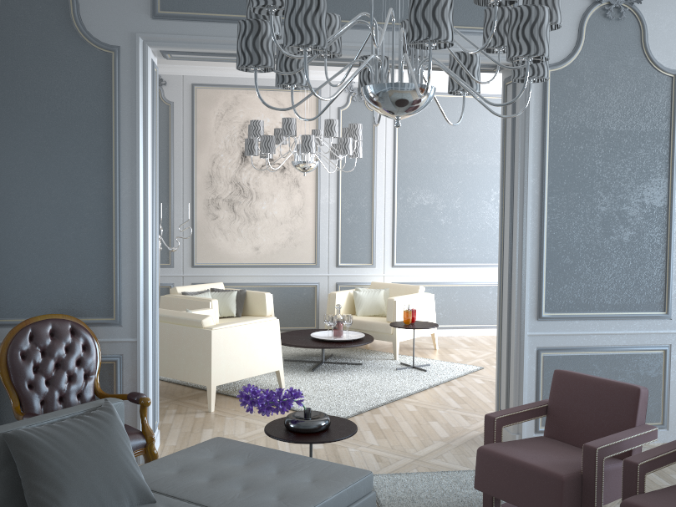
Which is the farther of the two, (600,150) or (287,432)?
(600,150)

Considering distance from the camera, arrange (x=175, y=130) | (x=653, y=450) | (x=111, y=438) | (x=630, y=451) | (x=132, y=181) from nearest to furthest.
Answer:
(x=111, y=438)
(x=653, y=450)
(x=630, y=451)
(x=132, y=181)
(x=175, y=130)

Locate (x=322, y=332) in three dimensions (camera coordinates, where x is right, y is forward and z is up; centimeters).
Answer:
(-13, 659, -70)

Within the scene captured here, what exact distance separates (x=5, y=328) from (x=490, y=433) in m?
2.48

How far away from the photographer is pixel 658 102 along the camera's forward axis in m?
4.20

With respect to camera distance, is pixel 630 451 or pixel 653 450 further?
pixel 630 451

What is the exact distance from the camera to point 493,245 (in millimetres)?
7903

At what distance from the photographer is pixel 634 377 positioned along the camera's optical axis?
428cm

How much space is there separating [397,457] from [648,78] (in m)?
2.58

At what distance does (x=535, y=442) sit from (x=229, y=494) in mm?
1400

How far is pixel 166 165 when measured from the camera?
7448 millimetres

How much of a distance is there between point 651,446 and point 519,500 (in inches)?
67.7

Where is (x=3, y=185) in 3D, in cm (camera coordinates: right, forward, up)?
(-169, 381, 34)

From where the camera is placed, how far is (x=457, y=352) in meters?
7.05

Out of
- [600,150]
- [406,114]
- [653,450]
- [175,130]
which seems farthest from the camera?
[175,130]

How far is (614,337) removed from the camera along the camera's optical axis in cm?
425

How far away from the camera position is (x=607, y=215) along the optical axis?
4.20 meters

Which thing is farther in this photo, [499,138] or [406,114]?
[499,138]

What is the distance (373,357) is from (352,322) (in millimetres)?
549

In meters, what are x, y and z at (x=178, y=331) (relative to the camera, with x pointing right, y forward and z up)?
(-1.10, 5.18, -0.54)

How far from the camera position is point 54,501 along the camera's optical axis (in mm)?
2248

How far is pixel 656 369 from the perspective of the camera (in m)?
4.30

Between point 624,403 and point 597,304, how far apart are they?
1191 mm
